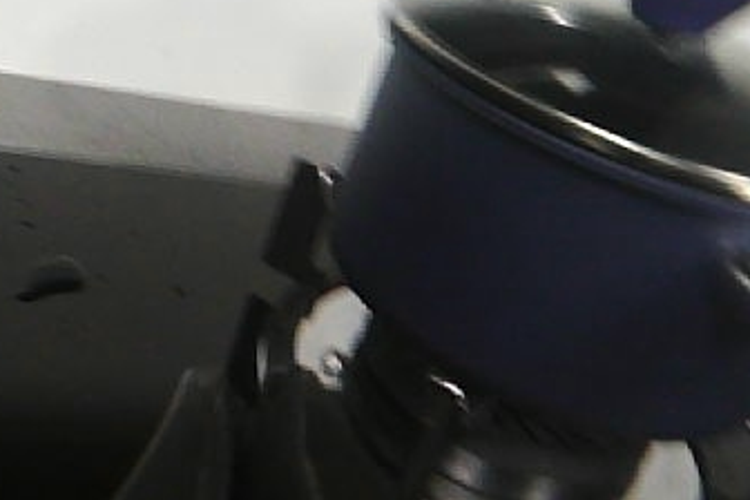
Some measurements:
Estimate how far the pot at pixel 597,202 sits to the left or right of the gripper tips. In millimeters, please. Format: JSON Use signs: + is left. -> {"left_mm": -89}
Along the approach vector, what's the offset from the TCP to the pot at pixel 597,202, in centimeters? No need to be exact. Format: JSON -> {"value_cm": 16}
